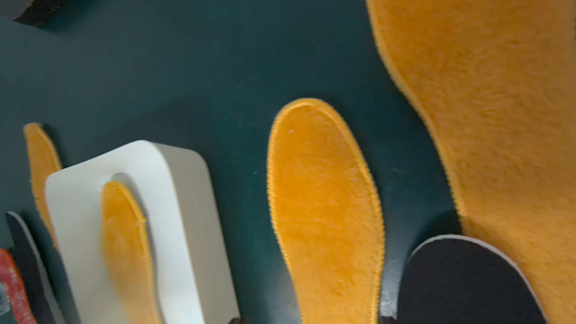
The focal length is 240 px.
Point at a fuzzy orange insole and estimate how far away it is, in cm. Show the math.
Pixel: (321, 189)
Endpoints: (287, 267), (383, 251)
Size in pixels = √((383 - 287)² + (267 - 251)²) = 97 px
True size ≈ 7.4 cm
Distance = focal length × true size / size in pixels = 240 × 7.4 / 97 = 18.3 cm
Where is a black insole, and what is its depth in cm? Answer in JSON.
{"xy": [471, 316], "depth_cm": 14.2}
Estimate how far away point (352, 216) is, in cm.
16.4
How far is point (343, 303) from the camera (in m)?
0.179
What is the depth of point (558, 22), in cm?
11.1
